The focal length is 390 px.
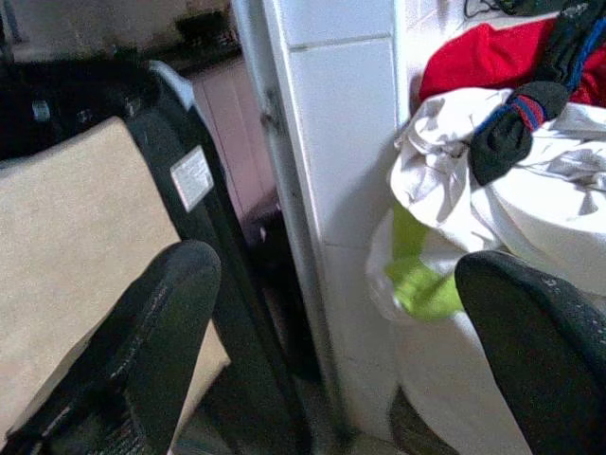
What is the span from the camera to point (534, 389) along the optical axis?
74mm

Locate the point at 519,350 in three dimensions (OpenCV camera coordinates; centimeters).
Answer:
(4.4, 2.5, 7.8)

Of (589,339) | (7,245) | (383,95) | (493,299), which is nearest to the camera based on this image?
(589,339)

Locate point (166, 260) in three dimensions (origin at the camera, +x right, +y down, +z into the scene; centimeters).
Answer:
(-3.0, 0.7, 8.4)

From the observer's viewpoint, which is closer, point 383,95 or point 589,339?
point 589,339

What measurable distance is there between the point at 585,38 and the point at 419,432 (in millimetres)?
559

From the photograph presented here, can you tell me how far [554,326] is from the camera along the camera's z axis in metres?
0.068

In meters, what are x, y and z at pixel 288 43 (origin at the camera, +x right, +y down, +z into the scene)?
(-0.022, -0.223, 0.467)

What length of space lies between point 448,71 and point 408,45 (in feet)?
0.191

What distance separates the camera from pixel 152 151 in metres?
0.374

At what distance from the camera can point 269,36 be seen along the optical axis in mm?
470

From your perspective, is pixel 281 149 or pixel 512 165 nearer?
pixel 512 165

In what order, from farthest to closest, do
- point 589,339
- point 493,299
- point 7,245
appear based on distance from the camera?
point 7,245 → point 493,299 → point 589,339

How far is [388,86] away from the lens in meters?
0.456

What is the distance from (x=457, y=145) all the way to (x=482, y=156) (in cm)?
4.6

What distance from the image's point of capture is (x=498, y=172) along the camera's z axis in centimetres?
35.4

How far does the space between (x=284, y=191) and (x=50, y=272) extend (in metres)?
0.374

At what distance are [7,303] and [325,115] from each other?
391mm

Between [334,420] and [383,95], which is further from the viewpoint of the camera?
[334,420]

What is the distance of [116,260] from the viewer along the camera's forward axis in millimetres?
330

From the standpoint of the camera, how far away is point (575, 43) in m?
0.377

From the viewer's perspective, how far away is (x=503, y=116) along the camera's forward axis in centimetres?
36.4

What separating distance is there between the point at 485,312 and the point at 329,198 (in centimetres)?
50.0
